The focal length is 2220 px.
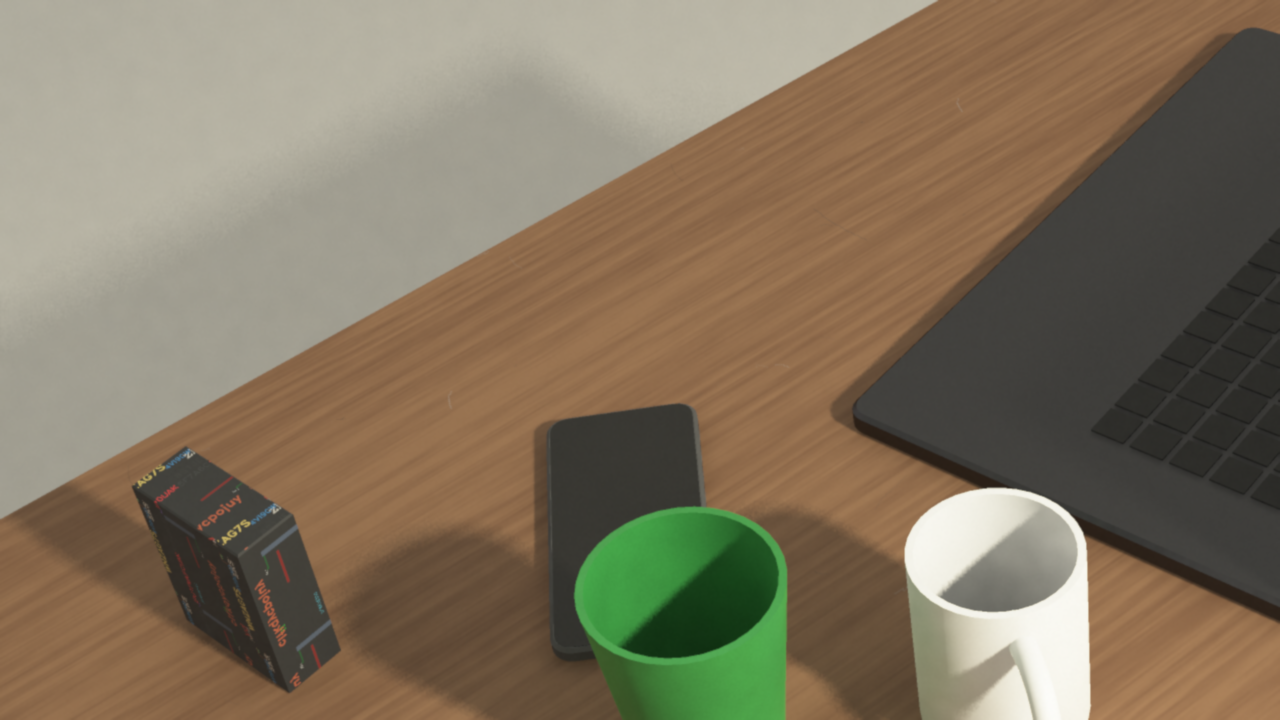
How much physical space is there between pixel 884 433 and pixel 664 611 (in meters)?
0.174

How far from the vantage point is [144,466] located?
3.440 feet

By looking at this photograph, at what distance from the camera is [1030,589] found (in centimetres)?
86.3

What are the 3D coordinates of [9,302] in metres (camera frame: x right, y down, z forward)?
(-0.639, -0.058, 2.249)

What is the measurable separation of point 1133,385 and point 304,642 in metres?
0.374

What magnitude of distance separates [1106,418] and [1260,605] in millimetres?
117

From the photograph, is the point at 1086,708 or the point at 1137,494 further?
the point at 1137,494

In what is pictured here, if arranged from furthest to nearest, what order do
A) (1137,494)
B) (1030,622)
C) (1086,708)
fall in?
(1137,494)
(1086,708)
(1030,622)

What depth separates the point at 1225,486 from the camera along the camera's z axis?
91.9 cm

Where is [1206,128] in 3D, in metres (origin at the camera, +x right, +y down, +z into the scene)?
(0.282, -0.115, 1.105)

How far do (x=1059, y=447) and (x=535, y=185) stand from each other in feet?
4.476

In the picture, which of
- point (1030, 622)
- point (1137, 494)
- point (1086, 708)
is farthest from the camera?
point (1137, 494)

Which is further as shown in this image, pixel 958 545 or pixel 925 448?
pixel 925 448

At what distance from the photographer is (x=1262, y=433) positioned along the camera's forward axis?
93.9 centimetres

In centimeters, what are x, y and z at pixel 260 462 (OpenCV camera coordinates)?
(-17.8, 4.8, 103.8)

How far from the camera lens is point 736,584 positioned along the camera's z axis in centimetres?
83.8

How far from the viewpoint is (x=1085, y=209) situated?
1070 mm

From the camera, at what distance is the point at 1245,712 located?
84.6cm

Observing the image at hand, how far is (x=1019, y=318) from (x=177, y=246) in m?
1.422

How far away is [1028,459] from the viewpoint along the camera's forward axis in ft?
3.111

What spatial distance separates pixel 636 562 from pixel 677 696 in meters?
0.066

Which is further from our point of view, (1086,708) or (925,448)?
(925,448)

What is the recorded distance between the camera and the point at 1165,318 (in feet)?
3.290
